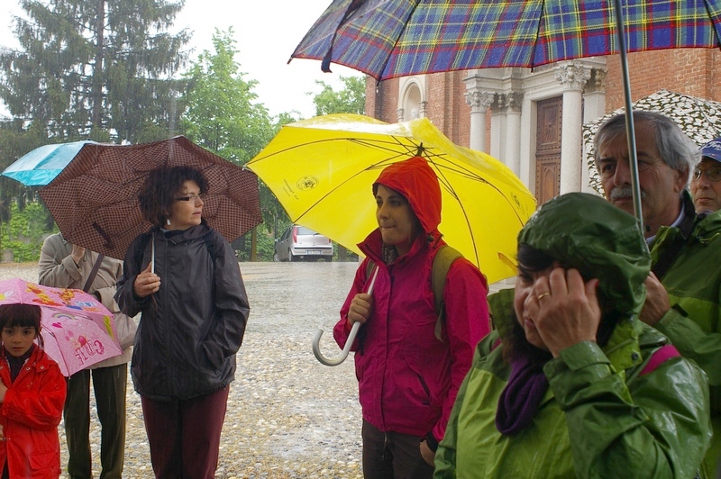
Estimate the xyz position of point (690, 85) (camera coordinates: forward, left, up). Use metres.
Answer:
(12.84, -5.61, 2.61)

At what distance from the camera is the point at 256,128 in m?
38.8

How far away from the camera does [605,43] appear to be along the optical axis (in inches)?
126

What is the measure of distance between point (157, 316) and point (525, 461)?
2406 millimetres

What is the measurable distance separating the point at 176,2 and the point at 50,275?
125 feet

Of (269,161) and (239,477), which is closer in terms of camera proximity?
(269,161)

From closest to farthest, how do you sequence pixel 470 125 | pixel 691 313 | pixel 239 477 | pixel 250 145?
pixel 691 313, pixel 239 477, pixel 470 125, pixel 250 145

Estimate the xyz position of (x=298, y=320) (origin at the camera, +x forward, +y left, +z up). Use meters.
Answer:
(13.23, 1.08, -1.43)

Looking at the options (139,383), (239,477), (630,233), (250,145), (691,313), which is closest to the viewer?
(630,233)

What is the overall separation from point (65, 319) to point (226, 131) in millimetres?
35641

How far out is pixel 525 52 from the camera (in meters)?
3.30

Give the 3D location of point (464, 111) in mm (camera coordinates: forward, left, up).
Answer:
(20062, -2760, 3405)

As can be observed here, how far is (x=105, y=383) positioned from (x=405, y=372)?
2389 mm

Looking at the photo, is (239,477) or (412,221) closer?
(412,221)

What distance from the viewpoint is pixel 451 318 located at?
3.03 meters

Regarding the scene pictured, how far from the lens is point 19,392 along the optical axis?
385 cm

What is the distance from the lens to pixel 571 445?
153 centimetres

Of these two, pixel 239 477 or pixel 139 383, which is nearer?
pixel 139 383

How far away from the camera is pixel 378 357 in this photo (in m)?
3.20

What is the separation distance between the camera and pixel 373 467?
3.26 meters

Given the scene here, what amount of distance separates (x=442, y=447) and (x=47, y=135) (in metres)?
40.9

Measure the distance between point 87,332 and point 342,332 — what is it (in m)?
1.52

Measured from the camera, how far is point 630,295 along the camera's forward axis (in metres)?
1.57
